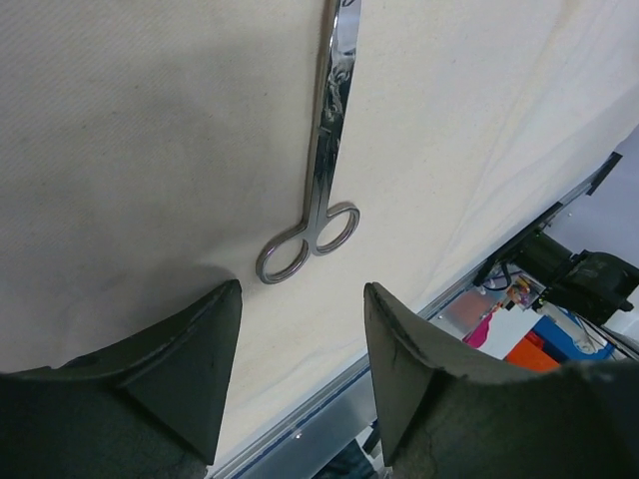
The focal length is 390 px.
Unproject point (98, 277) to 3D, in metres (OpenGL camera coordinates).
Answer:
(-0.057, -0.009, -0.102)

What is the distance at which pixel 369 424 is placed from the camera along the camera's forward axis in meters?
0.863

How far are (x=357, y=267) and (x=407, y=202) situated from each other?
4.5 cm

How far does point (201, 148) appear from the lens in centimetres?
9.7

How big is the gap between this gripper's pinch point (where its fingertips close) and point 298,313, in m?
0.059

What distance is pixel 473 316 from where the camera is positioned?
32.95 inches

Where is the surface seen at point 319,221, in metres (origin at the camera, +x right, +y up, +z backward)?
(0.001, 0.009, -0.155)

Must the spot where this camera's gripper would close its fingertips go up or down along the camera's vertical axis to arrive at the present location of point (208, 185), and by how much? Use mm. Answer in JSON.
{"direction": "up", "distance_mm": 33}

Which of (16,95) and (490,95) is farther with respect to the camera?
(490,95)

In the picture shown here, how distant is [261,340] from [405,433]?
0.407 feet

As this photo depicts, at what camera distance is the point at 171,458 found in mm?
79

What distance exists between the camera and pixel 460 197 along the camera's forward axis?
0.254 metres

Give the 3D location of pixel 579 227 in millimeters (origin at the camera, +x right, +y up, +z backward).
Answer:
(541, 35, -802)

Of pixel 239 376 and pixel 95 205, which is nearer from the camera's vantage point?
pixel 95 205

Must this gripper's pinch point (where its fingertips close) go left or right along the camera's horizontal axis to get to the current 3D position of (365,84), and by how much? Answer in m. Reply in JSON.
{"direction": "right", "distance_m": 0.020}

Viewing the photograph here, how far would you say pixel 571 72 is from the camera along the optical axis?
0.793ft

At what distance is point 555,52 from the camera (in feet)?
0.669

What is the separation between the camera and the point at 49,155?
75 mm

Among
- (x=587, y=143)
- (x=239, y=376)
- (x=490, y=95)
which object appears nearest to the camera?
(x=490, y=95)

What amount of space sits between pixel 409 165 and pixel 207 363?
0.124m

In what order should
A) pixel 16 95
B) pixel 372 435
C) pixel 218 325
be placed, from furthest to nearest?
pixel 372 435
pixel 218 325
pixel 16 95

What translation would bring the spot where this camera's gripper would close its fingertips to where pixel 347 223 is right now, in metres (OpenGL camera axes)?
(0.019, 0.027, -0.027)

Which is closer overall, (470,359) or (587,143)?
(470,359)

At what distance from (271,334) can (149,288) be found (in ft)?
0.303

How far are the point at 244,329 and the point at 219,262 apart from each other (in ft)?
0.176

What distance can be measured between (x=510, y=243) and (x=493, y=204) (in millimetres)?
239

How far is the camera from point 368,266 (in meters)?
0.228
